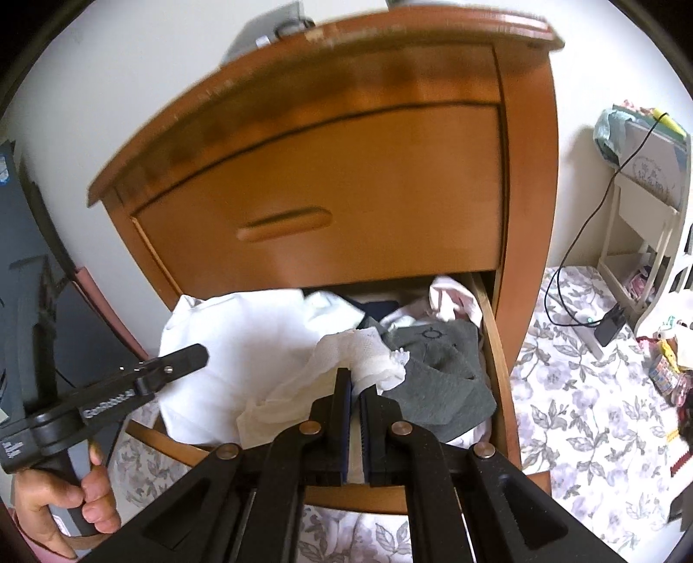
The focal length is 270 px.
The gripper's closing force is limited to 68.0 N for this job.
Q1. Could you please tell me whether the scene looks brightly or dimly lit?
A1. Brightly lit

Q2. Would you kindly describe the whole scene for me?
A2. A wooden chest stands against a pale wall, with its lower drawer pulled open and filled with white, grey and other fabrics. A dark gripper reaches in from the bottom of the view and a hand holds a black device on the left. On the right, there is a white shelf unit with various items and a black cable running down to the floor.

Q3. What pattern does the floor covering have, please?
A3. A grey and white floral pattern

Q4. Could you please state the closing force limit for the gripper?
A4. The gripper's closing force is limited to 68.0 N.

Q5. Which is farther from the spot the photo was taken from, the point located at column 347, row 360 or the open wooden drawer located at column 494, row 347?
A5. the open wooden drawer

